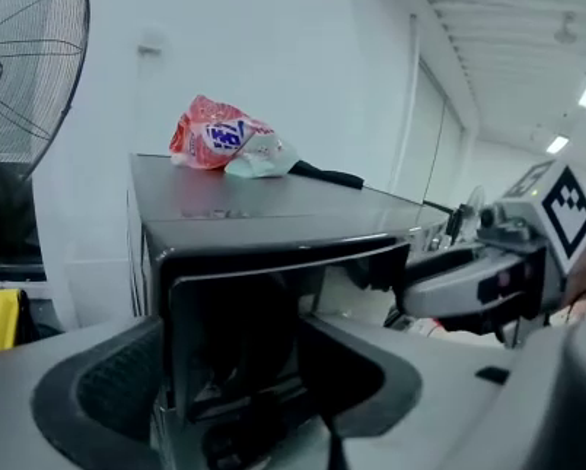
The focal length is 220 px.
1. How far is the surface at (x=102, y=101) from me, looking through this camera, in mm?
455
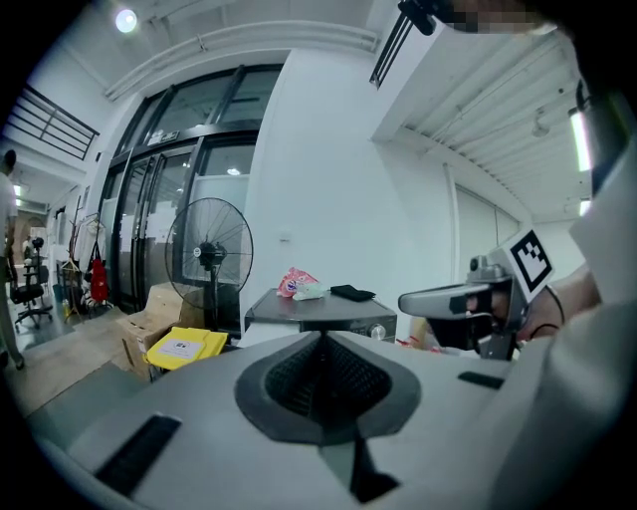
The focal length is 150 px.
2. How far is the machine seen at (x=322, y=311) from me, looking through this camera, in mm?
591
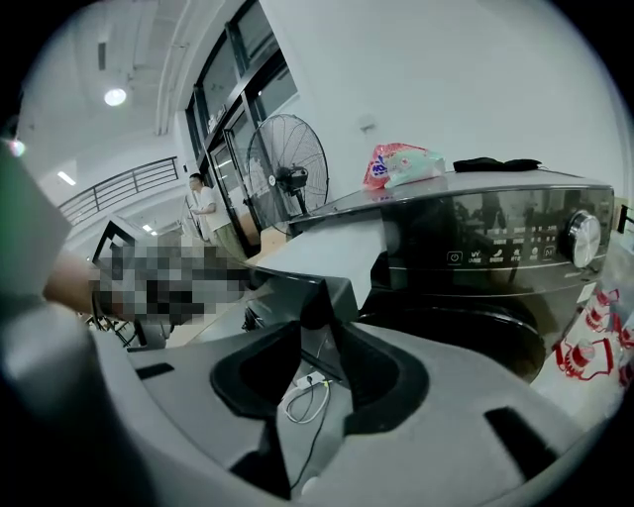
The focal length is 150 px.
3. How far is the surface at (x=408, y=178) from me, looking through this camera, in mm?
333
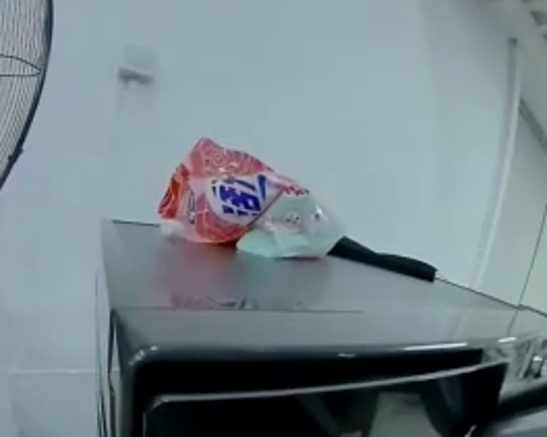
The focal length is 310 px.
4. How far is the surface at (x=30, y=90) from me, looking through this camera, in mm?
407
